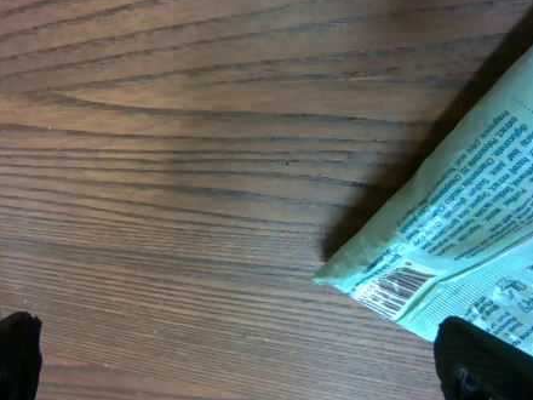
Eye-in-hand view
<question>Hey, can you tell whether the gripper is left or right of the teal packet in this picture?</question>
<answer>left</answer>
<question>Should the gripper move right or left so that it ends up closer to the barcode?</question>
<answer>right</answer>
